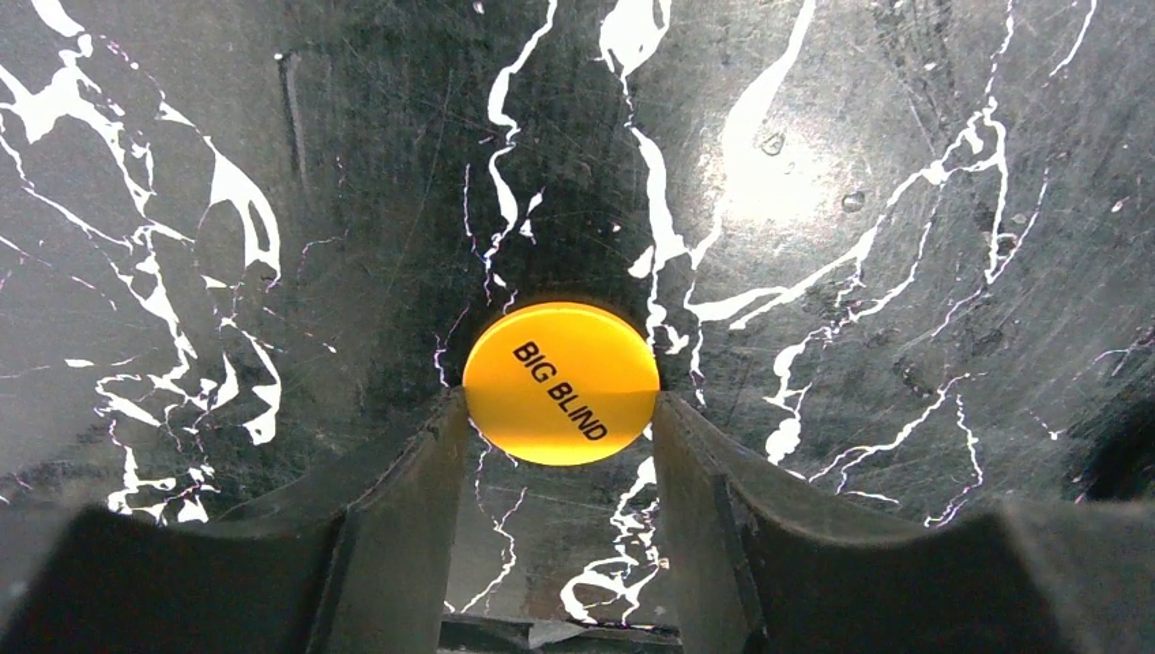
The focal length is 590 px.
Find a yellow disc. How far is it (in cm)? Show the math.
Pixel: (559, 367)
Edges: (463, 384), (658, 384)
Size in the image = 658 - 463 = 195 px
Physical size ≈ 4.7 cm
Depth = focal length · physical size / size in the image = 590 · 4.7 / 195 = 14.2 cm
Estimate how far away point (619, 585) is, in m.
0.191
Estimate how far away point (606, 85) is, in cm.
11.0
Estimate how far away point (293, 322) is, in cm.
13.7
